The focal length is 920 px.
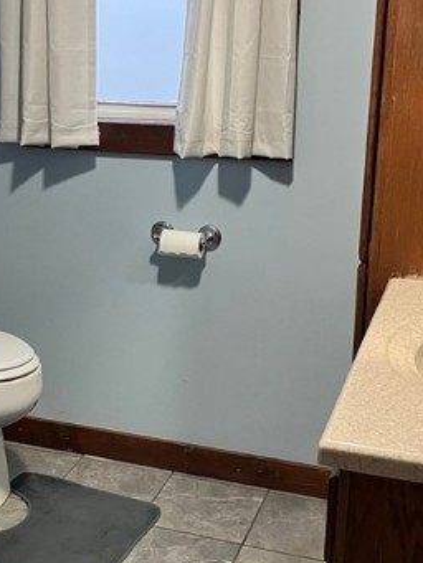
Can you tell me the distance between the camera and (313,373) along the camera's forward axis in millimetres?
2742

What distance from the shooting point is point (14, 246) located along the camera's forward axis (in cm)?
295

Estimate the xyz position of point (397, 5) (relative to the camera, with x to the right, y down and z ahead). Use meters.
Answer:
(0.34, -0.51, 1.70)

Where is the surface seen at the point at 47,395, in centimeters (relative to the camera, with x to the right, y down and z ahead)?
(-55, 38, 304)

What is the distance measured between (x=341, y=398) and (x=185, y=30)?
152 centimetres

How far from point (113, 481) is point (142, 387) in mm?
304

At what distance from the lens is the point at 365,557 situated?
1257 mm

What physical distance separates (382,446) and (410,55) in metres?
0.85

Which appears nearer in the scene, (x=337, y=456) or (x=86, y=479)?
(x=337, y=456)

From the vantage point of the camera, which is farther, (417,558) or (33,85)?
(33,85)

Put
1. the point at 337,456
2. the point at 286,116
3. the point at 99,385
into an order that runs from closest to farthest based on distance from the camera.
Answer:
the point at 337,456 → the point at 286,116 → the point at 99,385

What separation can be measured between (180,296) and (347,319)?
50cm

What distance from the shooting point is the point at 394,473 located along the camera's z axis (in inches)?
45.1

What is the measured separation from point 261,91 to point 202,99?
0.17m

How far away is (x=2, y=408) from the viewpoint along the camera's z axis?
2.41 metres

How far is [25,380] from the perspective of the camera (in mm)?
2462

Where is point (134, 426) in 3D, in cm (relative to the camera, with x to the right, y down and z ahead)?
(-25, 47, 297)

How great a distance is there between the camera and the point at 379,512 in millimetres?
1235

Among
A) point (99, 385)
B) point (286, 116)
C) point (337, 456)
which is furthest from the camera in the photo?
point (99, 385)

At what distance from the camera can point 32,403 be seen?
252cm

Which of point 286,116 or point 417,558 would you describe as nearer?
point 417,558

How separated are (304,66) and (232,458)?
120cm

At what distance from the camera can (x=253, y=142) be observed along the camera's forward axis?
2.56 metres
